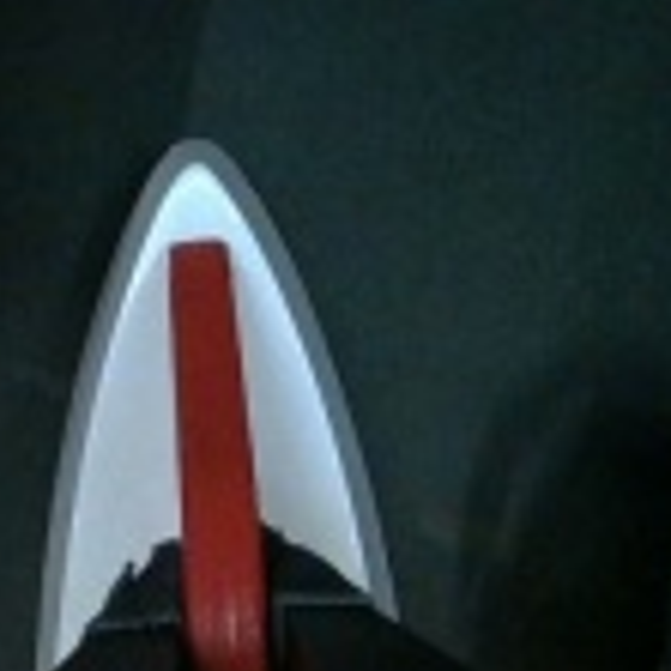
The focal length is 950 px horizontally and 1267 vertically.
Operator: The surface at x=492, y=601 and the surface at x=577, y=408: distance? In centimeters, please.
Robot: 3.3 cm.
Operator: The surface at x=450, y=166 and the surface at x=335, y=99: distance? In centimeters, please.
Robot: 2.4 cm.
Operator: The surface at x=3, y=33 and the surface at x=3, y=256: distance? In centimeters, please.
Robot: 3.3 cm.
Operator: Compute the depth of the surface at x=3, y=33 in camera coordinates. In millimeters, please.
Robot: 183 mm.
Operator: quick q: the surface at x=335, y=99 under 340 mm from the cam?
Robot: Yes.
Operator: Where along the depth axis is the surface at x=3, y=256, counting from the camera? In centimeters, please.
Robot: 18.1 cm.
